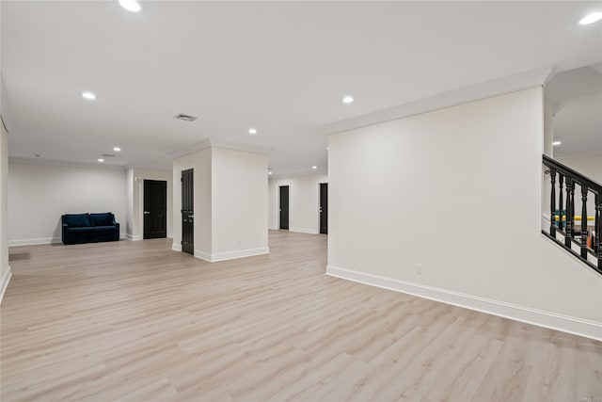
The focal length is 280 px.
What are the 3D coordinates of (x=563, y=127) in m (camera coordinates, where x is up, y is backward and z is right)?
(1.36, -5.23, 4.88)

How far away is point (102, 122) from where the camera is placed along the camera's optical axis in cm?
466

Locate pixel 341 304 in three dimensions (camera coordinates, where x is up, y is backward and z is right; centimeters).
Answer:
(-126, -344, 50)

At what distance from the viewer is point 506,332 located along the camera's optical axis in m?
2.69

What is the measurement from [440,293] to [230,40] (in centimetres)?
362

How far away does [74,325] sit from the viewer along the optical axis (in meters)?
2.85

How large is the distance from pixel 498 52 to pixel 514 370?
8.56 ft

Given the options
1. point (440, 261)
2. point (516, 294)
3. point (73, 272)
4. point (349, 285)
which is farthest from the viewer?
point (73, 272)

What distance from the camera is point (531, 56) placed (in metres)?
2.55

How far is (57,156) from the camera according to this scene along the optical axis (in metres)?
8.15

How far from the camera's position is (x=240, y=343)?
249cm

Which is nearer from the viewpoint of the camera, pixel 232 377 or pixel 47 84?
pixel 232 377

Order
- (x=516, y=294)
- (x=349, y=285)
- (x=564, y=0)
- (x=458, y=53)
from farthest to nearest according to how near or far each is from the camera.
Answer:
(x=349, y=285), (x=516, y=294), (x=458, y=53), (x=564, y=0)

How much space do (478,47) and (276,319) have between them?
3187 mm

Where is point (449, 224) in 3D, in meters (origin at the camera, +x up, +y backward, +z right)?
(-0.29, -3.49, 1.84)

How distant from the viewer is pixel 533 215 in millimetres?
2910

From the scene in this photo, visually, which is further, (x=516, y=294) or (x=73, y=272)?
(x=73, y=272)

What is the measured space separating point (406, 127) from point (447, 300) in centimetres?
231

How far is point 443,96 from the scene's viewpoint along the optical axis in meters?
3.46

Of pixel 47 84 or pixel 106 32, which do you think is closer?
pixel 106 32

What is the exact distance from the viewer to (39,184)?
8836 mm

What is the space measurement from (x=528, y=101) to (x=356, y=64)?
1870 millimetres

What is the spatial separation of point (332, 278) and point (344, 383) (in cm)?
270
